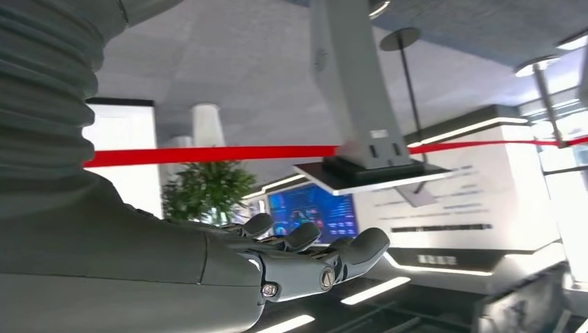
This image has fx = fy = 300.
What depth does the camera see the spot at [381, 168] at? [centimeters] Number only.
107.4
